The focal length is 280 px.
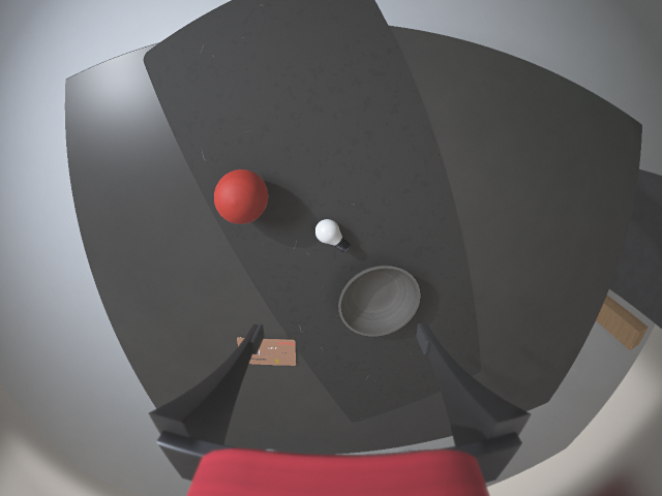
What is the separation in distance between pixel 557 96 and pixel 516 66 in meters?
0.09

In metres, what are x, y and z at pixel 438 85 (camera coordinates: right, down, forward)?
(0.123, -0.188, 0.266)

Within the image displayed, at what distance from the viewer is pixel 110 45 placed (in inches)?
25.42

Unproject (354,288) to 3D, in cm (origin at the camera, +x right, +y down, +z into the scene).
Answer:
(2.9, 5.2, 34.8)

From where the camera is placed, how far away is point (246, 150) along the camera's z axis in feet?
0.92

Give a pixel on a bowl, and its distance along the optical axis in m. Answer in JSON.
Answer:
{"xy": [379, 301], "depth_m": 0.360}

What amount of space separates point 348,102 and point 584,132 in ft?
1.29

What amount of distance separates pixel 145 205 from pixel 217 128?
0.14 m

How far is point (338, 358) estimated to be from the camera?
0.40 m

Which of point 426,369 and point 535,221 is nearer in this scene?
point 535,221

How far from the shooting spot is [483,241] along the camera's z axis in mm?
345

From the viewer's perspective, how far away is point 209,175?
0.29 meters

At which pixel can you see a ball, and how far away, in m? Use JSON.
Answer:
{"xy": [241, 196], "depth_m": 0.246}

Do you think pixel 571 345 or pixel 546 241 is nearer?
pixel 546 241

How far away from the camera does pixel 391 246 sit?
33.6 centimetres

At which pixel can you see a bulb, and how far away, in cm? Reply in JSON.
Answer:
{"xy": [331, 235], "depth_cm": 29.7}

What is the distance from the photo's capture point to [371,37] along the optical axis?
9.51 inches

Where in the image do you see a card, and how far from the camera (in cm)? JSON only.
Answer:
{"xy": [274, 352], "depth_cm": 38.8}

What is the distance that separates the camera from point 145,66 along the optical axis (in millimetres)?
228

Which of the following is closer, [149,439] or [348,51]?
[348,51]

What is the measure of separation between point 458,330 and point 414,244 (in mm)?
180
